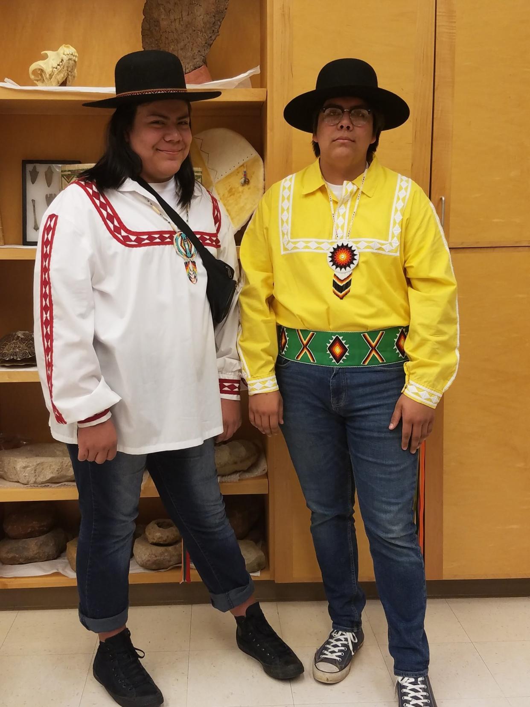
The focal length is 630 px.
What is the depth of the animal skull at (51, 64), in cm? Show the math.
Endpoints: (29, 66), (76, 66)
Physical span ~ 14.6 cm
Apparent span = 76 - 29 = 47 px
Depth = focal length * physical span / apparent span = 630 * 14.6 / 47 = 195.7 cm
